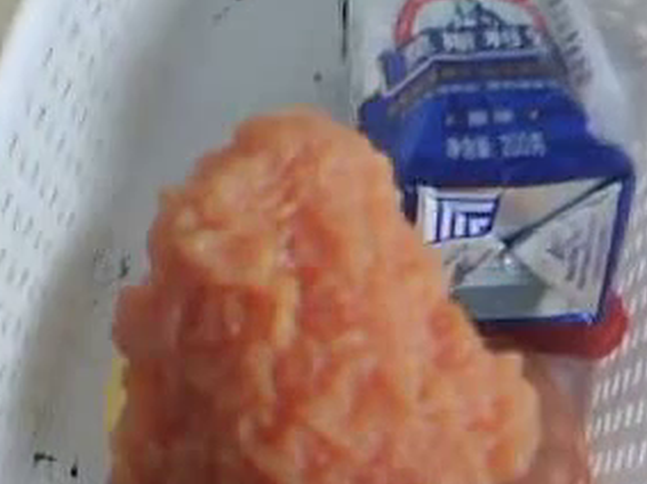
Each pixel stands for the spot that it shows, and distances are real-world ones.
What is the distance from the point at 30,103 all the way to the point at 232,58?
9.1 cm

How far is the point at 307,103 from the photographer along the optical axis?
0.302 meters

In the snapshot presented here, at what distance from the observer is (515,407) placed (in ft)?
0.370

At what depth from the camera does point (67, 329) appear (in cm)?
28.0

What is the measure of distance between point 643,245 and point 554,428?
0.057 meters

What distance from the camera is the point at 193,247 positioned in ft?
0.337

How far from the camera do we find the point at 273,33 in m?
0.308

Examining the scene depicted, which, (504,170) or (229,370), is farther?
(504,170)

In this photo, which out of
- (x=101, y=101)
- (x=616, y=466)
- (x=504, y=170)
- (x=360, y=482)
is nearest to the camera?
(x=360, y=482)

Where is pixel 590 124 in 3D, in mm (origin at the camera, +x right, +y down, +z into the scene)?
(49, -22, 211)

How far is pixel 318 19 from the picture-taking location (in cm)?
31.0

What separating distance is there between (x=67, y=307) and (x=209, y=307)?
0.607ft

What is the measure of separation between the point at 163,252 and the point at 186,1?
213 millimetres

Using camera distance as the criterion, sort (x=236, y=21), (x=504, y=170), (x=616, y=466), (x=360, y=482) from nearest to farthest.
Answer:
(x=360, y=482) → (x=504, y=170) → (x=616, y=466) → (x=236, y=21)

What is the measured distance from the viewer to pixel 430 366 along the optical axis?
0.107 meters

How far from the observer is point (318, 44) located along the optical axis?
30.8 centimetres

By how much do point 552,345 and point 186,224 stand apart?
0.166 meters

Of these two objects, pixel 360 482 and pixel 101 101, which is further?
pixel 101 101

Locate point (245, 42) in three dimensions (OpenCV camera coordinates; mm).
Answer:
(-21, -54, 307)

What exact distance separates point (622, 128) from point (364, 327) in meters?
0.124

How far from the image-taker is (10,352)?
0.250 m

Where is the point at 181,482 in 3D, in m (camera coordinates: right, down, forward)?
(-0.013, 0.022, 0.102)

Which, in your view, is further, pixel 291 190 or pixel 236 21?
pixel 236 21
